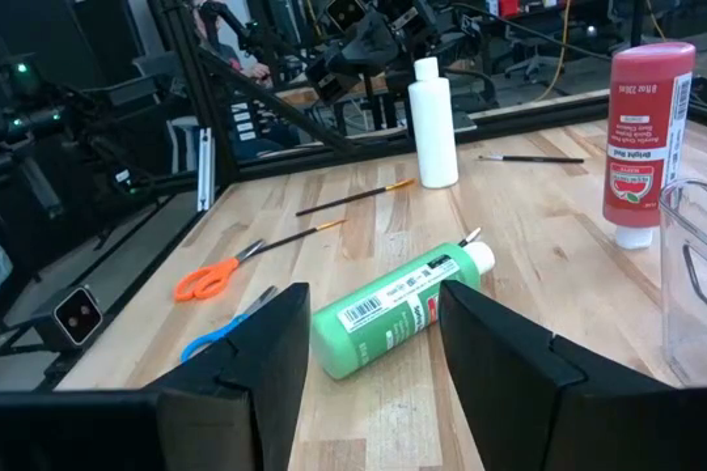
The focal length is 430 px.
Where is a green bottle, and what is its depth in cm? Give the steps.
Location: (384, 313)
Opposite edges: (386, 274), (419, 329)
Span in the image = sqrt((419 - 386)**2 + (329 - 274)**2) = 64 px
Actual span ~ 4.6 cm
Distance = focal length * actual span / span in the image = 430 * 4.6 / 64 = 30.9 cm
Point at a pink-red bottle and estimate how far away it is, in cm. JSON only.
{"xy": [651, 67], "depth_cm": 29.1}
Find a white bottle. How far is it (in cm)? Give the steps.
Location: (430, 96)
Opposite edges: (425, 58), (439, 188)
Span in the image = sqrt((439 - 425)**2 + (188 - 58)**2) = 131 px
Actual span ~ 16.3 cm
Distance = focal length * actual span / span in the image = 430 * 16.3 / 131 = 53.5 cm
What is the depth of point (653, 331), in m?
0.284
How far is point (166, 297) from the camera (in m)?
0.468
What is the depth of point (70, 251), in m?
2.805
